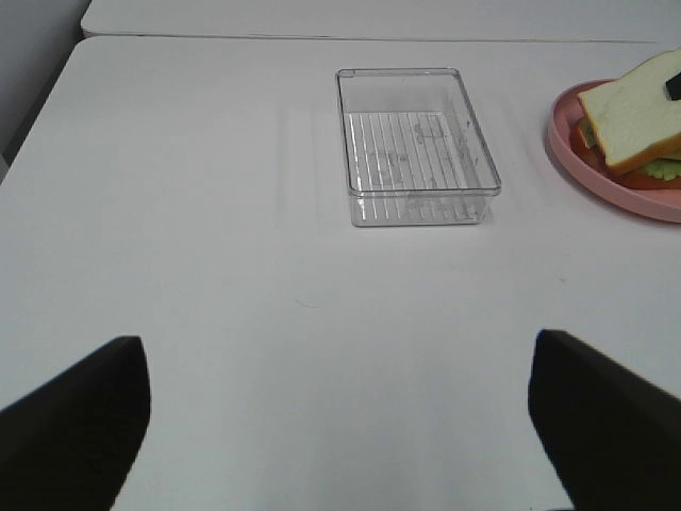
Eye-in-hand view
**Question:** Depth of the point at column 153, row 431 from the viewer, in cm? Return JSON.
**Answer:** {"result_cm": 35.2}

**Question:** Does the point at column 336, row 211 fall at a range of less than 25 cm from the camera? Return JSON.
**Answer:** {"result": false}

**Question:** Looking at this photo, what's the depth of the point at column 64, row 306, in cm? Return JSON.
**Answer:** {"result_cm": 41.3}

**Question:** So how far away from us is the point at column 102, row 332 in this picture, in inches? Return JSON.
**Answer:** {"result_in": 15.7}

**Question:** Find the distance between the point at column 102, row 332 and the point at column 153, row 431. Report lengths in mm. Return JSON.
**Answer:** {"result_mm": 92}

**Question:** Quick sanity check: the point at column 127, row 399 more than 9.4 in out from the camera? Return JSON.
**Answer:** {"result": false}

